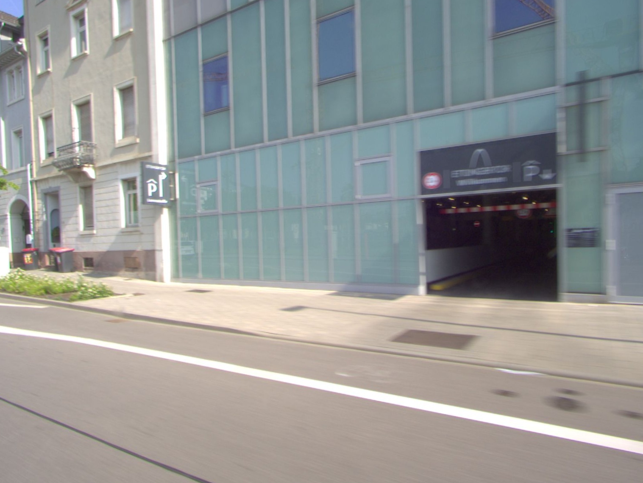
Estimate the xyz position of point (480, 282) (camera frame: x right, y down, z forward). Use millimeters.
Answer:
(5495, 1344, 14289)

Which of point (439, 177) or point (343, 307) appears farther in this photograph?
point (439, 177)

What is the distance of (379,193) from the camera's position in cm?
1164

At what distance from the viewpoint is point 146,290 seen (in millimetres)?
14572

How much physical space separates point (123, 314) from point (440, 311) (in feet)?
24.3

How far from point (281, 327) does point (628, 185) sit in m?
7.65

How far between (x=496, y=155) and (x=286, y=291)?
692 centimetres

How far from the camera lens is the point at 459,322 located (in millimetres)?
7886

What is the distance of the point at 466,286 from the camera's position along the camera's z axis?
42.8ft

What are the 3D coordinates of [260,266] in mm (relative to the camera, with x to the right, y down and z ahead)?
(-2034, 826, 14016)

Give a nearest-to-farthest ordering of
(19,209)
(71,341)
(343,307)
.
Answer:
(71,341) < (343,307) < (19,209)

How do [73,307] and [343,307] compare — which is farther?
[73,307]

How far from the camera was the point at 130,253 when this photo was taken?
17.7 m

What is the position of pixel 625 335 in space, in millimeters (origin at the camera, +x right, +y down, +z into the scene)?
(4801, 1435, 6478)

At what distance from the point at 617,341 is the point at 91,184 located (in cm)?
2033

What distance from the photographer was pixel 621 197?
28.3 ft

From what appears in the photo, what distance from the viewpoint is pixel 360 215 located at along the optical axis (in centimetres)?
1194

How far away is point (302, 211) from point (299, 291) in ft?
7.92

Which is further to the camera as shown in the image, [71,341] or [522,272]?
[522,272]

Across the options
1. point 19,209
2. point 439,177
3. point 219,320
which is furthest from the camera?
point 19,209

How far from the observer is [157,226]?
16.6m

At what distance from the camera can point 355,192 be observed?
11997 mm

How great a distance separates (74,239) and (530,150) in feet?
65.5
